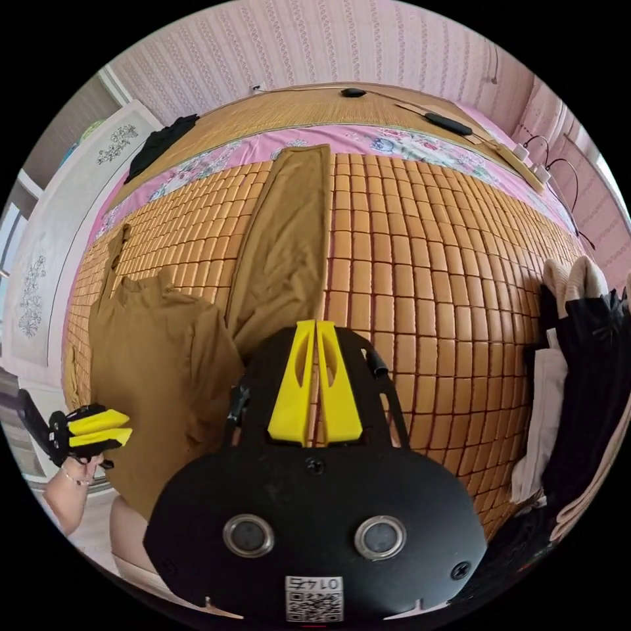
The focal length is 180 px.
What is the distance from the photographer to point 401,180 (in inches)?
8.25

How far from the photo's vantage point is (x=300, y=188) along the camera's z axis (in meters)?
0.22

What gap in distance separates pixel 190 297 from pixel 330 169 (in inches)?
10.88

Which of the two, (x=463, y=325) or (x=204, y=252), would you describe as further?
(x=204, y=252)

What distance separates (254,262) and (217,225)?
0.11 m

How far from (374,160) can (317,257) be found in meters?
0.22

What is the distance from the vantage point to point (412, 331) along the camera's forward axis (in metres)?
0.16

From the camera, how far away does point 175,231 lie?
0.25 m

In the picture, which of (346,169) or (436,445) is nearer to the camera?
(436,445)

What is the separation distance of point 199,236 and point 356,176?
0.830ft

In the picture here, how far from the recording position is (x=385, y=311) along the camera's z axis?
0.17m

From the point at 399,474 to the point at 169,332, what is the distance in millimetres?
267

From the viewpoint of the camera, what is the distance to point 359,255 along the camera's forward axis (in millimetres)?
189

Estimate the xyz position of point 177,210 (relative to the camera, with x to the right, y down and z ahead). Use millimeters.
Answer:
(-279, -223, 268)

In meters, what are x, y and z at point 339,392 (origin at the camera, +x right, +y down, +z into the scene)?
(0.010, 0.029, 0.072)

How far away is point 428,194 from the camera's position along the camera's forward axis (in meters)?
0.20

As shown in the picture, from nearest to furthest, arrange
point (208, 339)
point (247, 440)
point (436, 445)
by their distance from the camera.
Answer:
point (247, 440)
point (436, 445)
point (208, 339)

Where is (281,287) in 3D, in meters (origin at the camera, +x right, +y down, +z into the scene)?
(-0.036, -0.036, 0.190)

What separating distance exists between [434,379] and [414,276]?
0.11 metres

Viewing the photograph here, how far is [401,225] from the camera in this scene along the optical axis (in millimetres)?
191

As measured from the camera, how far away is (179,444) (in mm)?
162

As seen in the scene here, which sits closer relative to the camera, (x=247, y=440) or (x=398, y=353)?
(x=247, y=440)

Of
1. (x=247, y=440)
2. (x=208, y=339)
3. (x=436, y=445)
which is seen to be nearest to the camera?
(x=247, y=440)
